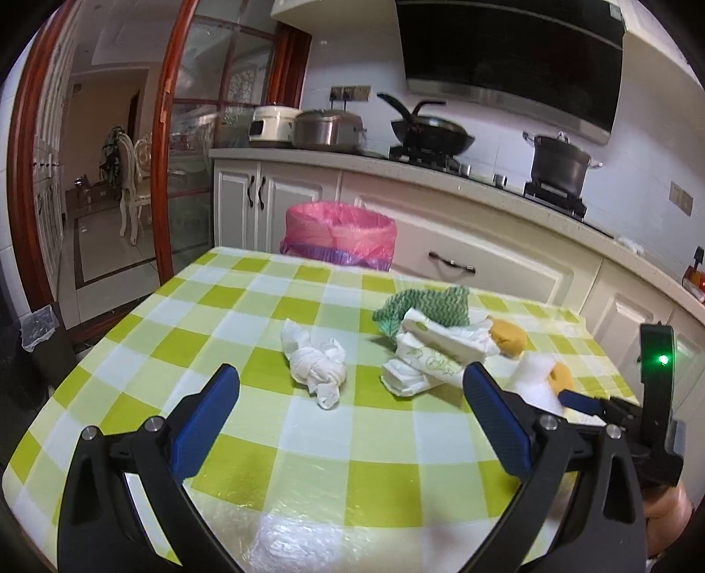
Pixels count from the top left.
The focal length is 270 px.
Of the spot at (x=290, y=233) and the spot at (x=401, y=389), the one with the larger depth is the spot at (x=290, y=233).
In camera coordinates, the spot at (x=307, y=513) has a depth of 14cm.
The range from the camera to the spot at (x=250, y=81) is 115cm.
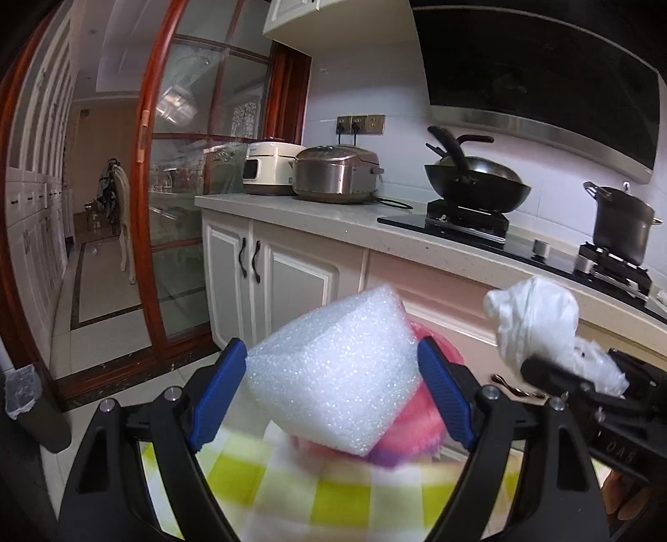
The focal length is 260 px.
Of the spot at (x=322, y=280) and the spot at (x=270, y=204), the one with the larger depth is the spot at (x=270, y=204).
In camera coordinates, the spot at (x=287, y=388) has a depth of 8cm.
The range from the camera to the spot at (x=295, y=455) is 23cm.
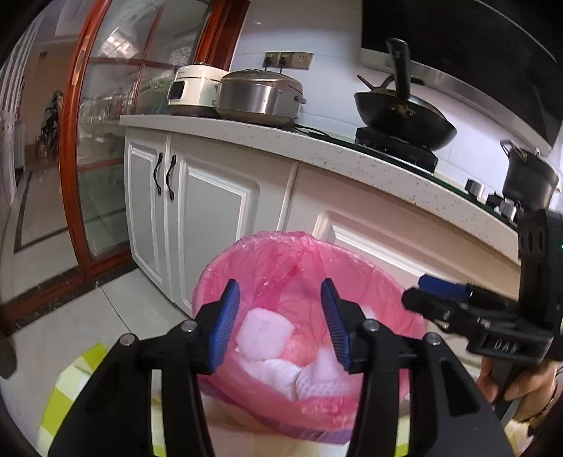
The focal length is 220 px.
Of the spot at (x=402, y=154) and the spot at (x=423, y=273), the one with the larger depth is the spot at (x=402, y=154).
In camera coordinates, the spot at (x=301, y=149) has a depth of 31cm.
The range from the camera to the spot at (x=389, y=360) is 6cm.
